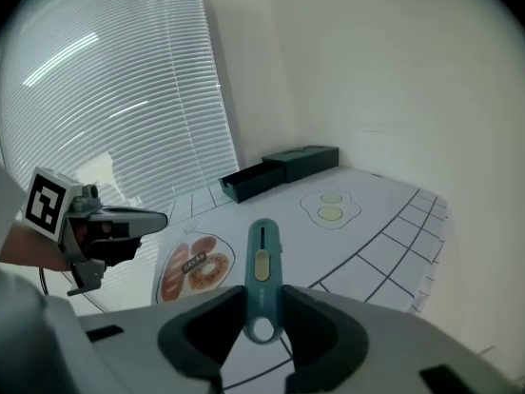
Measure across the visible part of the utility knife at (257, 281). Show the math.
True span ≈ 2.7 cm
Opposite edges: (244, 281), (281, 281)
Span in pixels = 281 − 244 = 37 px
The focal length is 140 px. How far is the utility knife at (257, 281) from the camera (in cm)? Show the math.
Distance = focal length × true span / span in pixels = 140 × 2.7 / 37 = 10.2 cm
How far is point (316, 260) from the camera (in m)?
0.179
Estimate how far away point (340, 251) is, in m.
0.181
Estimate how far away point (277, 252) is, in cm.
10.9
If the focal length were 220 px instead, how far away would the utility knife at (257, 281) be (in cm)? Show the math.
Distance = focal length × true span / span in pixels = 220 × 2.7 / 37 = 16.1 cm
